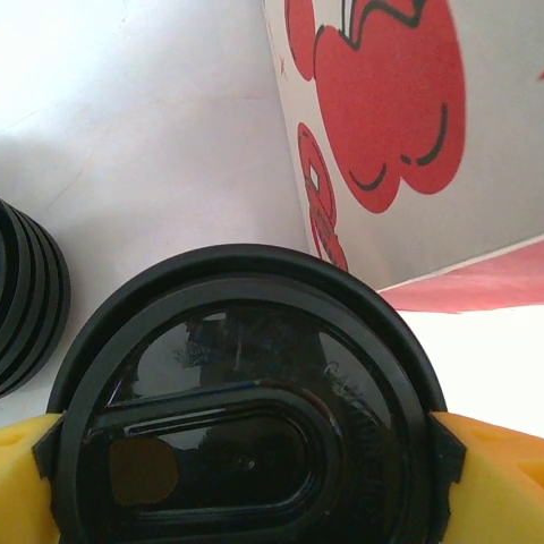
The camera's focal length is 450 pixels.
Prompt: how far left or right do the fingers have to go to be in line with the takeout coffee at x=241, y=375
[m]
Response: left 0.001 meters

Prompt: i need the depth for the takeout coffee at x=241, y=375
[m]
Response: about 0.086 meters

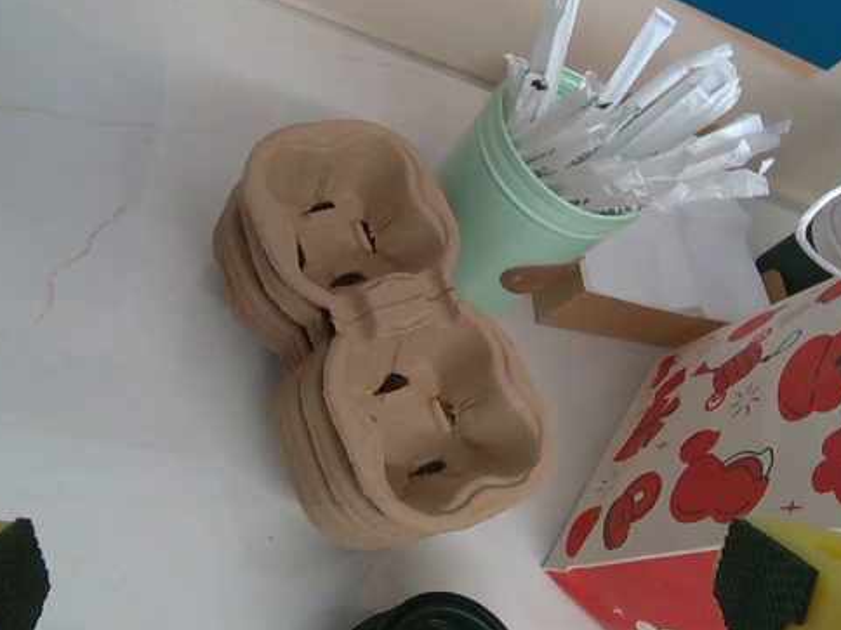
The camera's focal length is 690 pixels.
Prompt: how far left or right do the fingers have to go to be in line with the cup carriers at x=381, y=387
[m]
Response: right 0.006 meters

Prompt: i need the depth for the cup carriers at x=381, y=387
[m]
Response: about 0.359 meters

